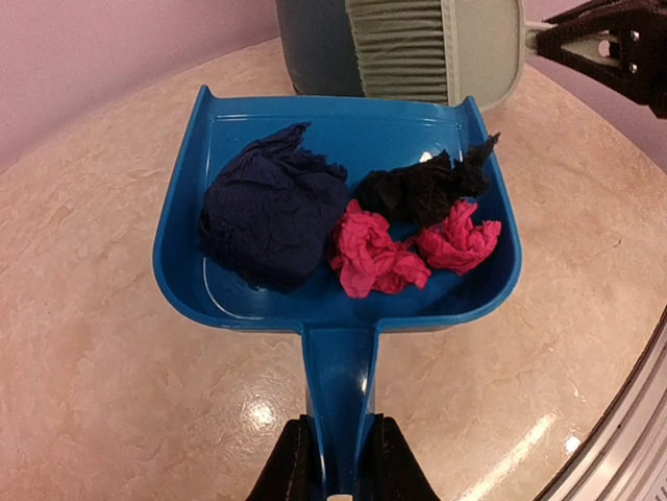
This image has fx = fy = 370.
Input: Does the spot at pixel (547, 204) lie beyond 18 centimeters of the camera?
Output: Yes
